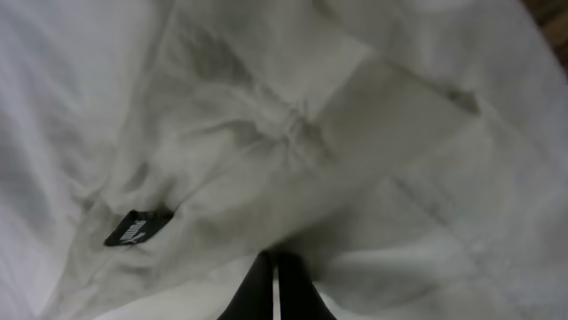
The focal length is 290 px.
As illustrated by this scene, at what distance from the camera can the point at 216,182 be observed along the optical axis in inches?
3.82

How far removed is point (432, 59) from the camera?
0.213 ft

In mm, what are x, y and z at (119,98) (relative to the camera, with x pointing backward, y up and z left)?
(-94, 20, 53)

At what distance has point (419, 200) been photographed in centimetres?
8.1

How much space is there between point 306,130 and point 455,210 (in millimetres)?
47

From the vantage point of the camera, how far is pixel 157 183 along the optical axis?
0.105 m

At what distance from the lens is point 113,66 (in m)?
0.089

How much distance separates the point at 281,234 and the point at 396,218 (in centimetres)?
3.7

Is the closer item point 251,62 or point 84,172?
point 251,62

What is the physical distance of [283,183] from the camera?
8.9 cm

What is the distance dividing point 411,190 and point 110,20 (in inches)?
3.84

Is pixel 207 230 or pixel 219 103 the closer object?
pixel 219 103

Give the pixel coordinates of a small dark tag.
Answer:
[138, 228]

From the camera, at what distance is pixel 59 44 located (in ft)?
0.295

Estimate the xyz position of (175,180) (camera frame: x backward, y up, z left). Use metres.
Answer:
(-0.103, -0.008, 0.038)

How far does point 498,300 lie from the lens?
86mm

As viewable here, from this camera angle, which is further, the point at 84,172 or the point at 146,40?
the point at 84,172

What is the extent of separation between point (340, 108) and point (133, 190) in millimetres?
84
